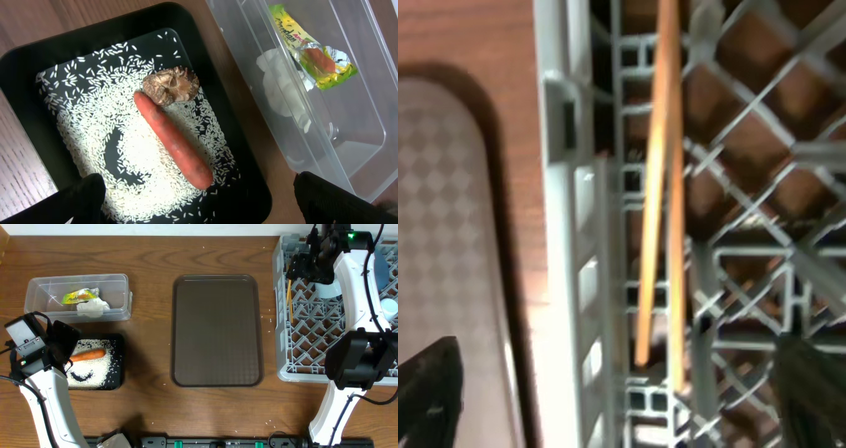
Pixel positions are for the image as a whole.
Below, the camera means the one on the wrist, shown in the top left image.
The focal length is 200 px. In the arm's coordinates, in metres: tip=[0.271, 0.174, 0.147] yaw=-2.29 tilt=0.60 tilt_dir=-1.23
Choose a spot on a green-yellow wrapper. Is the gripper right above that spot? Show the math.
Green-yellow wrapper: pixel (314, 53)
Going straight down, the gripper lands at: (158, 147)
Offset right in the picture ≈ 0.171 m
Offset up in the picture ≈ 0.113 m
Picture right, in the arm's axes = (cos(yaw), sin(yaw)) = (cos(-2.29), sin(-2.29)) = (-0.659, -0.752)
Picture up, in the arm's axes = (-sin(yaw), cos(yaw)) = (0.752, -0.659)
Move = offset right × picture right + offset up × picture up = 0.171 × (-0.659, -0.752) + 0.113 × (0.752, -0.659) = (-0.028, -0.203) m
New position = tip + move = (0.271, 0.174) + (-0.028, -0.203) = (0.243, -0.029) m
Length of the move = √((-0.028)² + (-0.203)²) = 0.205 m
Lined up (within 0.02 m)? 0.205 ≥ 0.02, so no
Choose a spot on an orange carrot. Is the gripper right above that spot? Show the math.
Orange carrot: pixel (173, 140)
Going straight down, the gripper lands at: (158, 147)
Offset right in the picture ≈ 0.013 m
Offset up in the picture ≈ 0.010 m
Picture right, in the arm's axes = (cos(yaw), sin(yaw)) = (cos(-2.29), sin(-2.29)) = (-0.659, -0.752)
Picture up, in the arm's axes = (-sin(yaw), cos(yaw)) = (0.752, -0.659)
Move = offset right × picture right + offset up × picture up = 0.013 × (-0.659, -0.752) + 0.010 × (0.752, -0.659) = (-0.001, -0.016) m
New position = tip + move = (0.271, 0.174) + (-0.001, -0.016) = (0.270, 0.158) m
Length of the move = √((-0.001)² + (-0.016)²) = 0.016 m
Lined up (within 0.02 m)? 0.016 < 0.02, so yes
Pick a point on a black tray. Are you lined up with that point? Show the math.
Black tray: pixel (37, 56)
Going straight down, the gripper lands at: (158, 147)
Offset right in the picture ≈ -0.117 m
Offset up in the picture ≈ 0.091 m
Picture right, in the arm's axes = (cos(yaw), sin(yaw)) = (cos(-2.29), sin(-2.29)) = (-0.659, -0.752)
Picture up, in the arm's axes = (-sin(yaw), cos(yaw)) = (0.752, -0.659)
Move = offset right × picture right + offset up × picture up = -0.117 × (-0.659, -0.752) + 0.091 × (0.752, -0.659) = (0.146, 0.028) m
New position = tip + move = (0.271, 0.174) + (0.146, 0.028) = (0.417, 0.202) m
Length of the move = √(0.146² + 0.028²) = 0.149 m
Lined up (within 0.02 m)? 0.149 ≥ 0.02, so no
